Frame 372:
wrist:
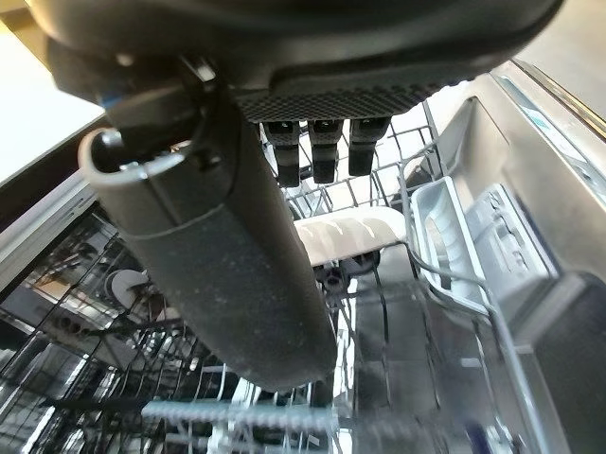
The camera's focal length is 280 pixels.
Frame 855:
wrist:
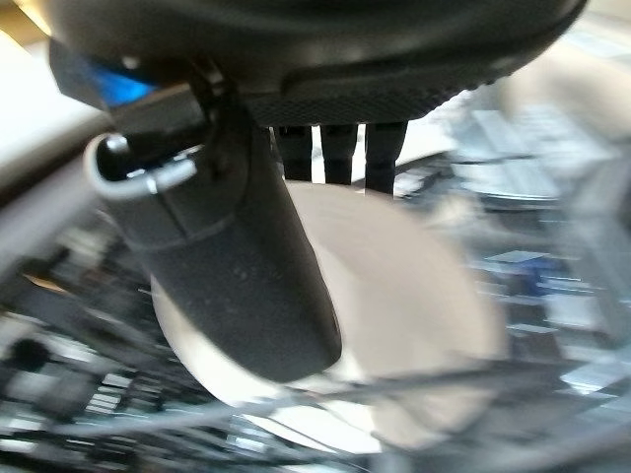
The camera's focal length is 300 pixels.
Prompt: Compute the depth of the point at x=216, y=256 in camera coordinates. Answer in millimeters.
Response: 60 millimeters

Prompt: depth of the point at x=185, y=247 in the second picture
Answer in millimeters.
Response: 58 millimeters

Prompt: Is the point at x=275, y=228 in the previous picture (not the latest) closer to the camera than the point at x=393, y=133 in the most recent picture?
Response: Yep

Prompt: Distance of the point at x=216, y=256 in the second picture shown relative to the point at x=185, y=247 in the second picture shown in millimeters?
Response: 6 millimeters

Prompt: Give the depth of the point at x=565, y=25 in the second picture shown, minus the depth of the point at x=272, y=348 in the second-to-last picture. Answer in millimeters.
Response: -30 millimeters

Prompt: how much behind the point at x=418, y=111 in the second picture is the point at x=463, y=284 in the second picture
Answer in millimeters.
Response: 35 millimeters

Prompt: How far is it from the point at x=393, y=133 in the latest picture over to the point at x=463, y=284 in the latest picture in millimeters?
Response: 62 millimeters

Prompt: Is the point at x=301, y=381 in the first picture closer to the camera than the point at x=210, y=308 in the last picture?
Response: Nope

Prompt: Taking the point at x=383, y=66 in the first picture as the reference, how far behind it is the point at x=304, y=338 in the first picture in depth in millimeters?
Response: 28 millimeters

